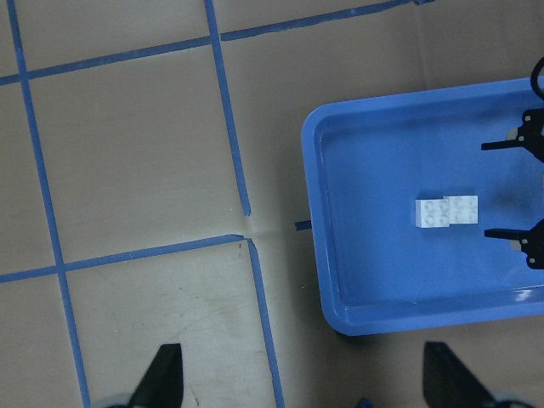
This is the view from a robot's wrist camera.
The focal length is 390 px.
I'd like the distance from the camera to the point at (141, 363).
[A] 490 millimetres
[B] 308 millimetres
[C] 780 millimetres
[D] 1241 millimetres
A
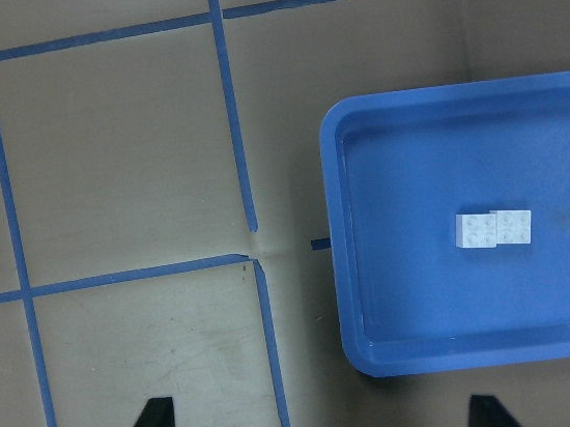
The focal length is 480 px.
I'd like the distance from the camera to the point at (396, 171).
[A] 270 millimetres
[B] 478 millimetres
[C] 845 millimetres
B
